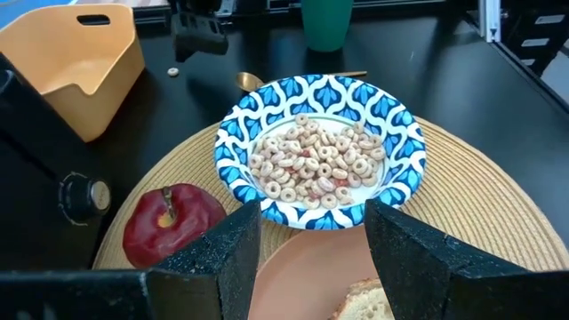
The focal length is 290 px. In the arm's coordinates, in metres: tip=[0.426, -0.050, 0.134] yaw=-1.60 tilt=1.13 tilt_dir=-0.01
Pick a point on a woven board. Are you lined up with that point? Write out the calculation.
Woven board: at (468, 201)
Where the gripper would land if it went straight down: (310, 318)
Gap right in the image ~ 0.145 m
Gap up in the image ~ 0.090 m
Image right, in the arm's axes = (cos(yaw), sin(yaw)) = (cos(-1.60), sin(-1.60)) = (-0.029, -1.000)
Image up, in the arm's axes = (-sin(yaw), cos(yaw)) = (1.000, -0.029)
Move = gap right * image right + gap up * image up = 0.145 * (-0.029, -1.000) + 0.090 * (1.000, -0.029) = (0.086, -0.148) m
Goal = tip + move = (0.426, -0.050) + (0.086, -0.148) = (0.512, -0.198) m
Distance to move = sqrt(0.086**2 + (-0.148)**2) = 0.171 m
Lined up (within 0.02 m)? 0.171 >= 0.02, so no
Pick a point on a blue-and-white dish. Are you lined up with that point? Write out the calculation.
Blue-and-white dish: at (340, 100)
Where the gripper would land if it went straight down: (310, 318)
Gap right in the image ~ 0.044 m
Gap up in the image ~ 0.203 m
Image right, in the arm's axes = (cos(yaw), sin(yaw)) = (cos(-1.60), sin(-1.60)) = (-0.029, -1.000)
Image up, in the arm's axes = (-sin(yaw), cos(yaw)) = (1.000, -0.029)
Move = gap right * image right + gap up * image up = 0.044 * (-0.029, -1.000) + 0.203 * (1.000, -0.029) = (0.202, -0.050) m
Goal = tip + move = (0.426, -0.050) + (0.202, -0.050) = (0.628, -0.100) m
Distance to move = sqrt(0.202**2 + (-0.050)**2) = 0.208 m
Lined up (within 0.02 m)? 0.208 >= 0.02, so no
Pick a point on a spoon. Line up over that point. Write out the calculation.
Spoon: at (247, 81)
Where the gripper would land if it went straight down: (310, 318)
Gap right in the image ~ -0.066 m
Gap up in the image ~ 0.272 m
Image right, in the arm's axes = (cos(yaw), sin(yaw)) = (cos(-1.60), sin(-1.60)) = (-0.029, -1.000)
Image up, in the arm's axes = (-sin(yaw), cos(yaw)) = (1.000, -0.029)
Move = gap right * image right + gap up * image up = -0.066 * (-0.029, -1.000) + 0.272 * (1.000, -0.029) = (0.274, 0.058) m
Goal = tip + move = (0.426, -0.050) + (0.274, 0.058) = (0.700, 0.008) m
Distance to move = sqrt(0.274**2 + 0.058**2) = 0.280 m
Lined up before the move (within 0.02 m)? 0.280 >= 0.02, so no
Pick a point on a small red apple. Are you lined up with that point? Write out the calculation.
Small red apple: at (179, 210)
Where the gripper would land if it went straight down: (310, 318)
Gap right in the image ~ -0.077 m
Gap up in the image ~ 0.037 m
Image right, in the arm's axes = (cos(yaw), sin(yaw)) = (cos(-1.60), sin(-1.60)) = (-0.029, -1.000)
Image up, in the arm's axes = (-sin(yaw), cos(yaw)) = (1.000, -0.029)
Move = gap right * image right + gap up * image up = -0.077 * (-0.029, -1.000) + 0.037 * (1.000, -0.029) = (0.039, 0.076) m
Goal = tip + move = (0.426, -0.050) + (0.039, 0.076) = (0.465, 0.026) m
Distance to move = sqrt(0.039**2 + 0.076**2) = 0.085 m
Lined up (within 0.02 m)? 0.085 >= 0.02, so no
